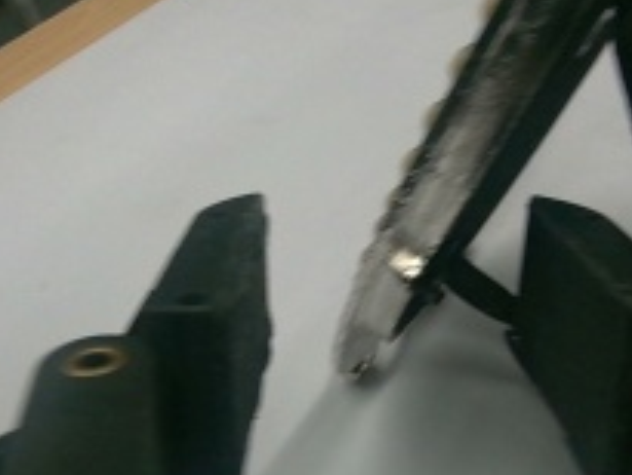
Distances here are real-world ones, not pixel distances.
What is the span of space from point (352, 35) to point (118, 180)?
0.478 ft

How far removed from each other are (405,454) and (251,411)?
0.094 m

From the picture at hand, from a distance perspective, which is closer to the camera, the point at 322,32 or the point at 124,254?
the point at 124,254

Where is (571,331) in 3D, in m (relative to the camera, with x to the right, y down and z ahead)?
(0.036, 0.013, 0.091)

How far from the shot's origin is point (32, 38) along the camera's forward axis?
1.502 feet

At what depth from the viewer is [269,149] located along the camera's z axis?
291mm

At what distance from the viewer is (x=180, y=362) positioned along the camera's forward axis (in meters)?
0.082

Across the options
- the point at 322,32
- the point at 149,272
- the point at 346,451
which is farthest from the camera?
the point at 322,32

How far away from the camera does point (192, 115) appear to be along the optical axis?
1.046ft

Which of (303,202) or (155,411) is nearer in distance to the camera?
(155,411)

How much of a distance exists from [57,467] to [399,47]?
30.7 centimetres

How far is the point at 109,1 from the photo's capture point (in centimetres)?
47.7

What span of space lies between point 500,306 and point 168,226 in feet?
0.439

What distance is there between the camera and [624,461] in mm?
81

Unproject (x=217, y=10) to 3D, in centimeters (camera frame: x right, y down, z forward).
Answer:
(-5.6, -13.1, 40.0)

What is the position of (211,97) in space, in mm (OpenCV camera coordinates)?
(-50, -67, 329)

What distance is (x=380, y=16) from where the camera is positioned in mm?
366

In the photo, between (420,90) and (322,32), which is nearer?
(420,90)

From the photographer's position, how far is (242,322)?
8.8 centimetres

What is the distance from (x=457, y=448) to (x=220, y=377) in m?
0.113

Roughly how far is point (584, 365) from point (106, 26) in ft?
1.387

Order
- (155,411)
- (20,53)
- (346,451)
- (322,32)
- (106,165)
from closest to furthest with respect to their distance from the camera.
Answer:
(155,411) → (346,451) → (106,165) → (322,32) → (20,53)

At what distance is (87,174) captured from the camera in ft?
0.971
